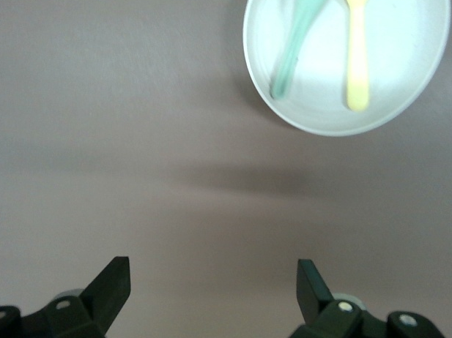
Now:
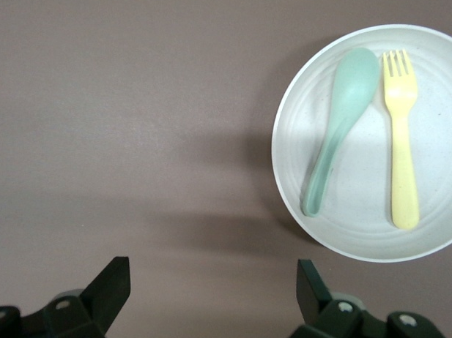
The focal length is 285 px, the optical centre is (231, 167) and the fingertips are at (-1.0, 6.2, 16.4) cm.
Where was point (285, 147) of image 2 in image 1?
[256, 38]
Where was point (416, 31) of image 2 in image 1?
out of view
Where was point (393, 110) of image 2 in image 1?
[350, 0]
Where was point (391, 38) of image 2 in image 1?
out of view
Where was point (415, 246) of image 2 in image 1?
[365, 121]
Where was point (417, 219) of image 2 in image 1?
[367, 102]
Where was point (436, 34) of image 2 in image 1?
out of view
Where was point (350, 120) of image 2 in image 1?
[311, 10]
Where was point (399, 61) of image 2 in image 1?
out of view
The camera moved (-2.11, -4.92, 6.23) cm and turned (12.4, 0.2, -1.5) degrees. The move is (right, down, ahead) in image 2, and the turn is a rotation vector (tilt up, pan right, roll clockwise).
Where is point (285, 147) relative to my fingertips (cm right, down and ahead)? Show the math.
Same point in image 1: (256, 38)
Lens distortion: small
Corrected for the turn = (256, 38) rotated by (-12.4, -0.2, 1.5) degrees = (256, 107)
Shift in y = 107 - 147 = -40 px
Pixels from centre = 107 - 167 = -60 px
Depth = (focal length × move down - pixels from centre × move ahead) / shift = (285 × (-4.92) - (-60) × 6.23) / (-40) = (-1402.2 - (-373.8)) / (-40) = -1028.4 / (-40) = 25.7 cm
Right of the camera = (x - centre x) × depth / focal length = (285 - 231) × 25.7 / 285 = 4.9 cm
Down from the camera = (y - centre y) × depth / focal length = (147 - 167) × 25.7 / 285 = -1.8 cm
Offset = (right, down, depth) - fingertips = (4.9, -1.8, 25.7) - (-1.0, 6.2, 16.4) = (5.9, -8.0, 9.3) cm
Between the fingers? no
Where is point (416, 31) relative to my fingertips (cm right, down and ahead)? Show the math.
Same point in image 1: out of view, so can't triangulate
Depth by eye ≈ 23.0 cm
Right of the camera ≈ 15.1 cm
Down from the camera ≈ -11.2 cm
Offset = (right, down, depth) - fingertips = (15.1, -11.2, 23.0) - (-1.0, 6.2, 16.4) = (16.1, -17.4, 6.6) cm
Between the fingers? no
